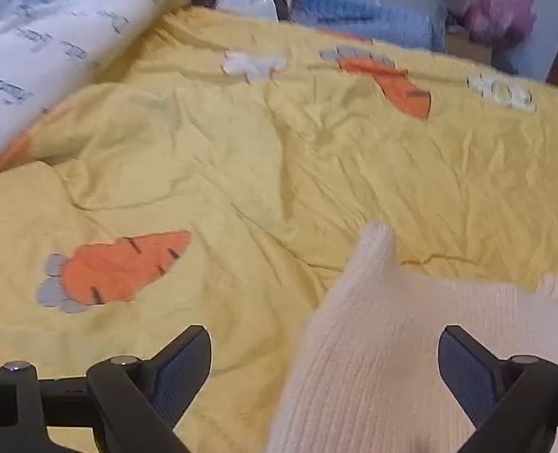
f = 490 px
yellow bed cover (x, y):
(215, 175)
